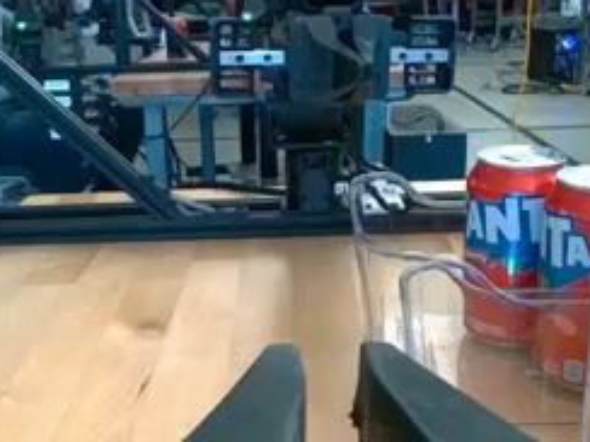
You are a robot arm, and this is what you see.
Does the spot at pixel 146,320 fall at a range of less than 30 centimeters from the camera?
(A) Yes (B) No
-> B
Does the spot at pixel 226,88 fall at a range of less than 34 centimeters from the camera?
(A) No (B) Yes
-> A
Does the spot at pixel 305,32 fall at a range of less than 70 centimeters from the camera?
(A) Yes (B) No
-> A
